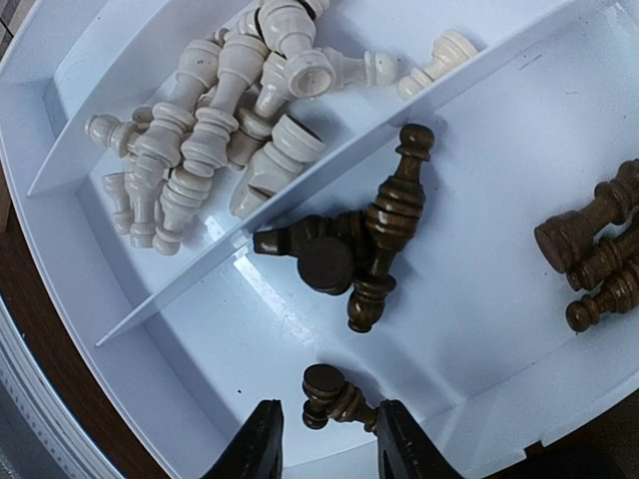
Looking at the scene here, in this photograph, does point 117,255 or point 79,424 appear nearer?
point 117,255

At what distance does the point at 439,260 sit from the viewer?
109 mm

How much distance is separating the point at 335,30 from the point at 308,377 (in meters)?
0.126

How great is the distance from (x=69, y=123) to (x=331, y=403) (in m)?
0.150

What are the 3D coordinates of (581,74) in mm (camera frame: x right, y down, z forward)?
(91, -57, 86)

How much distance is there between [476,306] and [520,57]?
0.089 meters

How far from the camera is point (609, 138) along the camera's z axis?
0.087 meters

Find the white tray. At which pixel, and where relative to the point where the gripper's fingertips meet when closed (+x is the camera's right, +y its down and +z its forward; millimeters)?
(479, 300), offset (52, -32, 16)

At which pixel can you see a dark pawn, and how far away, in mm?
(334, 394), 113 mm

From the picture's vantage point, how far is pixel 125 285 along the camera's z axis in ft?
0.477

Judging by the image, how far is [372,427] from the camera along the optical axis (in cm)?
11.4

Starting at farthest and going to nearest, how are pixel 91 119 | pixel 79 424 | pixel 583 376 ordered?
pixel 79 424 → pixel 91 119 → pixel 583 376

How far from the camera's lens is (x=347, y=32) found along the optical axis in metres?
0.104

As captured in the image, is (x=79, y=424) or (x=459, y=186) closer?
(x=459, y=186)

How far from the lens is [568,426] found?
70mm

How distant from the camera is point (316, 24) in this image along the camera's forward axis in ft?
0.348

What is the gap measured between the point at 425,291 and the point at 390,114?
0.062 metres

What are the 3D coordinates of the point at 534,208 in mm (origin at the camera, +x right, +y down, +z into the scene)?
(70, -10, 98)

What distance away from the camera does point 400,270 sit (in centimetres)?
11.3
